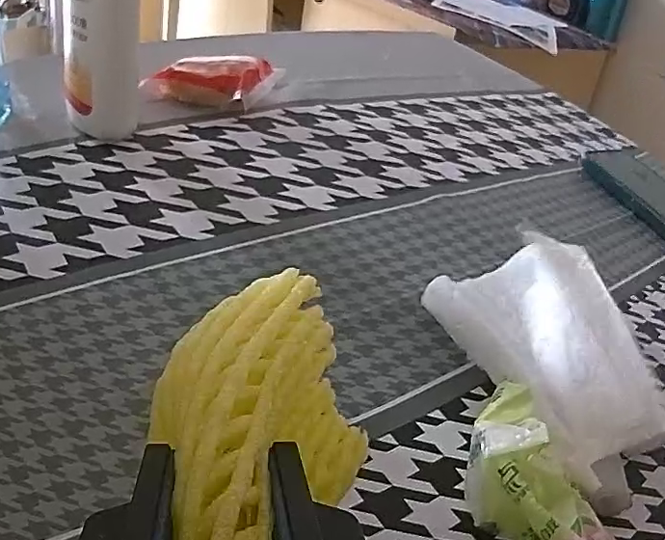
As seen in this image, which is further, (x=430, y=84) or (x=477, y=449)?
(x=430, y=84)

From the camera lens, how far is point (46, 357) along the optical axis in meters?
0.20

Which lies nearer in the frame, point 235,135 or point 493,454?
point 493,454

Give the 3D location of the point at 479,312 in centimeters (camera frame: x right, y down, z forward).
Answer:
(6.3, 1.7, 24.8)

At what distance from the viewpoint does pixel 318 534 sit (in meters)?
0.09

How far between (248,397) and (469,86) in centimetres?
49.5

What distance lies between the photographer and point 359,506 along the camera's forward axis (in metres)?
0.18

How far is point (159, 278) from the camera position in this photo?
0.24m

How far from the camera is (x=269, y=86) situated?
0.40 m

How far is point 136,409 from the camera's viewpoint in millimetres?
189

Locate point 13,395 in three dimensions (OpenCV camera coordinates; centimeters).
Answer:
(-10.8, 4.3, 18.0)

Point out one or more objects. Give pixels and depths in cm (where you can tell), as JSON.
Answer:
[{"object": "red packet", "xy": [210, 81], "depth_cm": 37.4}, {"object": "yellow foam fruit net", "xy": [244, 370]}, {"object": "lotion pump bottle", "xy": [101, 23], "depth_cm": 28.4}, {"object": "green packet", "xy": [533, 496], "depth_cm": 15.5}, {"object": "houndstooth table", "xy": [311, 177], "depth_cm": 33.6}, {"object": "white foam sheet", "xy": [552, 332], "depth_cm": 23.8}]

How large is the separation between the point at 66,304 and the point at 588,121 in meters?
0.53

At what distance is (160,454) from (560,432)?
15.6cm

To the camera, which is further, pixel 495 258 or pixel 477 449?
pixel 495 258

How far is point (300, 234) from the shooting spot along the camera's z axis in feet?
0.95

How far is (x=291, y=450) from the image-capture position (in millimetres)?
110

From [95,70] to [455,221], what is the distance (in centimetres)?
21.7
